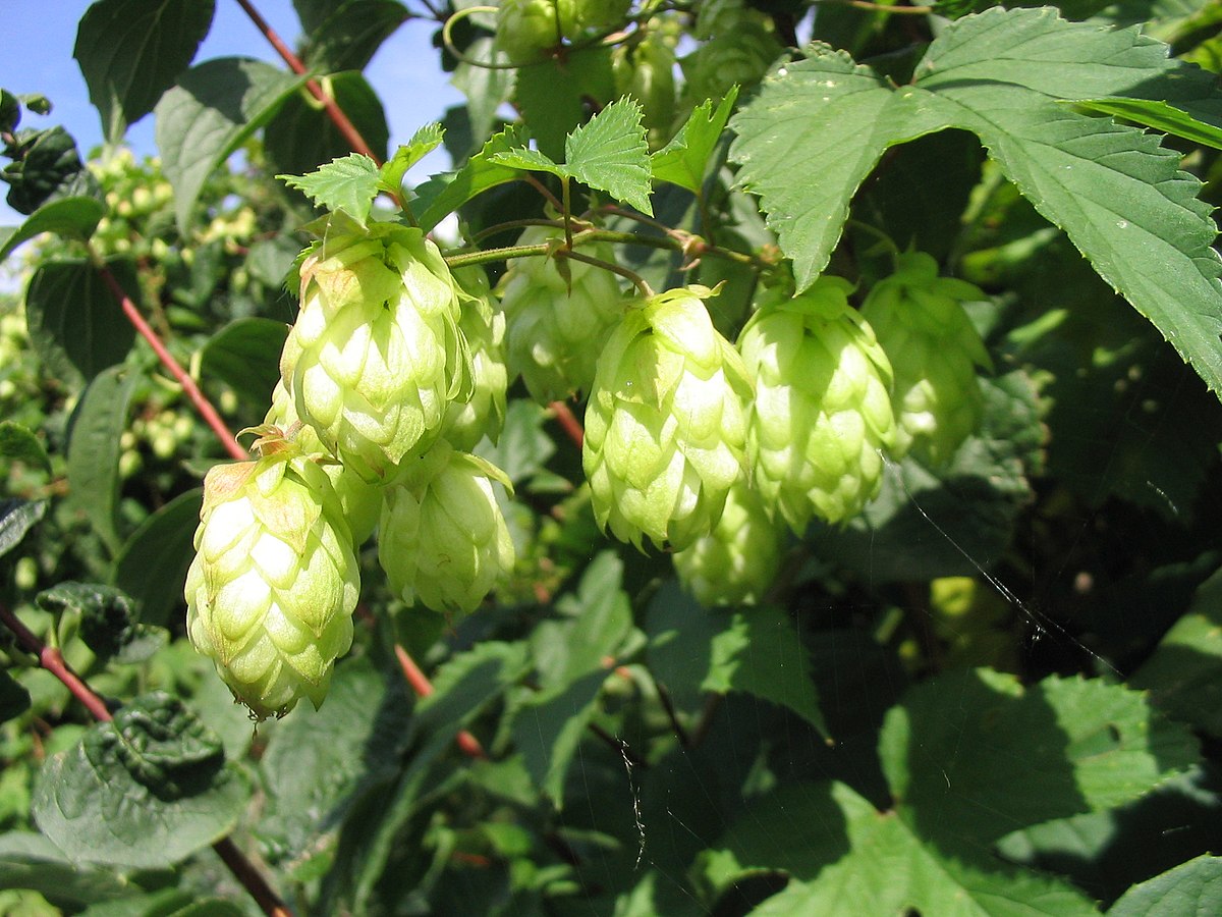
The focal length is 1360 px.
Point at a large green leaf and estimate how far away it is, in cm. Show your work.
Pixel: (140, 789)
Opposite edges: (35, 813), (239, 771)
Apparent size = √((239 − 35)² + (813 − 771)²) = 208 px
Actual size ≈ 4.1 cm
Depth = focal length × actual size / apparent size = 1360 × 4.1 / 208 = 26.8 cm
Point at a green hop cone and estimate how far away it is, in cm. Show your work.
Pixel: (271, 581)
Opposite edges: (271, 451), (276, 715)
Apparent size = √((276 − 271)² + (715 − 451)²) = 264 px
Actual size ≈ 3.7 cm
Depth = focal length × actual size / apparent size = 1360 × 3.7 / 264 = 19.1 cm
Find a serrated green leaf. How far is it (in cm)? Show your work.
Pixel: (1020, 753)
Opposite edges: (884, 763), (1193, 741)
Apparent size = √((1193 − 884)² + (763 − 741)²) = 310 px
Actual size ≈ 6.0 cm
Depth = focal length × actual size / apparent size = 1360 × 6.0 / 310 = 26.3 cm
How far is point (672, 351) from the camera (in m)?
0.20
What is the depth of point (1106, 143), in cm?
20.1
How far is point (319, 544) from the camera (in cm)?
19.6
